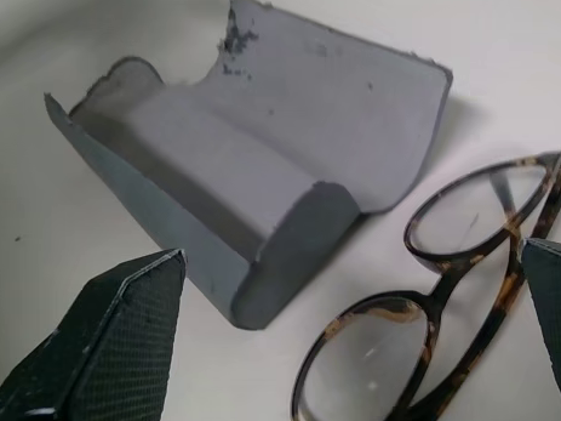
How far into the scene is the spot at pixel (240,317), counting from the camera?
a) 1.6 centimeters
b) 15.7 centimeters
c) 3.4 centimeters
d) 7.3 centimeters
b) 15.7 centimeters
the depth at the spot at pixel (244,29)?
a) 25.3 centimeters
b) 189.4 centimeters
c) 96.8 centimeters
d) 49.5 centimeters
a) 25.3 centimeters
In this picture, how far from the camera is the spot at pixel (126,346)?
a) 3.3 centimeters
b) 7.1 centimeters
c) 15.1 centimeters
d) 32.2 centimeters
b) 7.1 centimeters
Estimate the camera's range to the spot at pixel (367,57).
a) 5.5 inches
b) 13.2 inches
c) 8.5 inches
c) 8.5 inches
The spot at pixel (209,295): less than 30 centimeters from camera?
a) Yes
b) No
a) Yes
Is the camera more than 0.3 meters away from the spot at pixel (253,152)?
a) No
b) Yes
a) No
